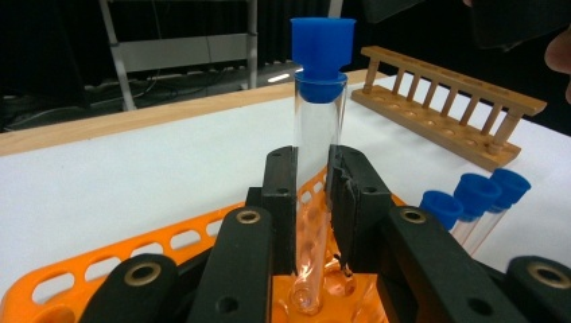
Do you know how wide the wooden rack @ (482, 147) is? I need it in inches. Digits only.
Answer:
3.5
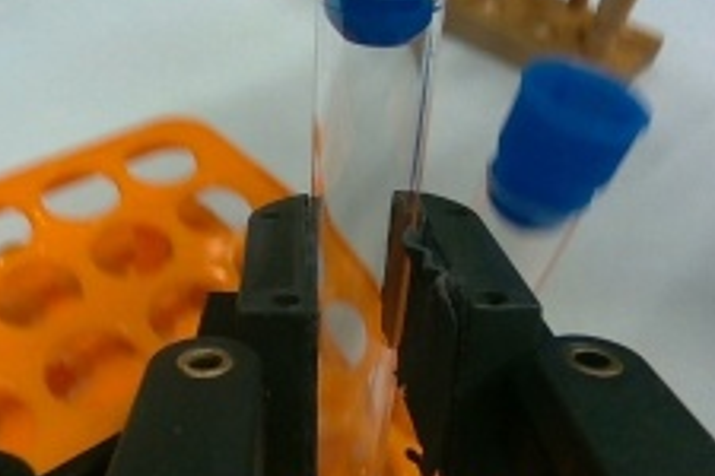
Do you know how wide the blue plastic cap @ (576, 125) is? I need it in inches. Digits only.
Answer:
0.6
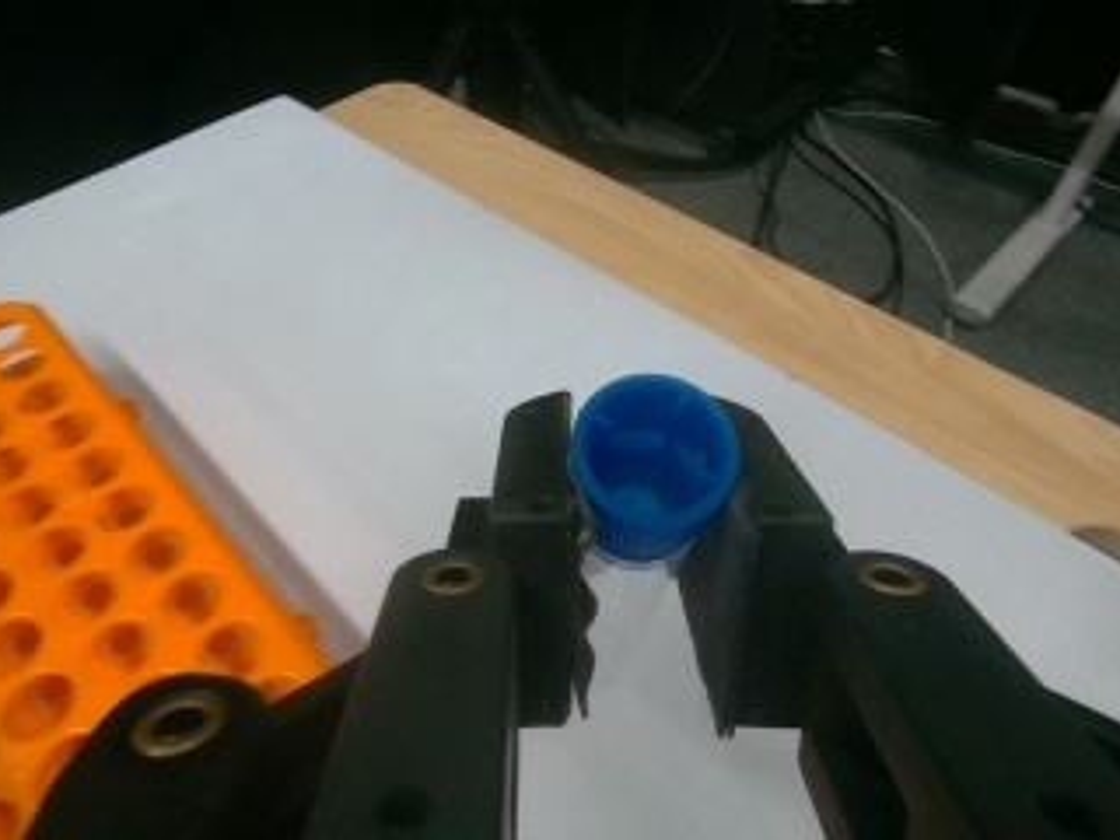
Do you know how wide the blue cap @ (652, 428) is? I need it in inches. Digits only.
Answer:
0.7
